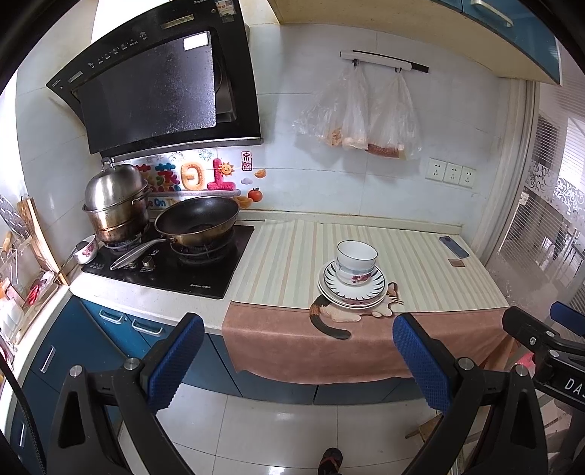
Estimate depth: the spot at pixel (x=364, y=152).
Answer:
~81.4 cm
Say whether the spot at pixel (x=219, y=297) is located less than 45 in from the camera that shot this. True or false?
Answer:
True
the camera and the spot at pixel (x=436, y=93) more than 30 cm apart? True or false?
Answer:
True
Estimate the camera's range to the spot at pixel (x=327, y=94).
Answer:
~66.1 cm
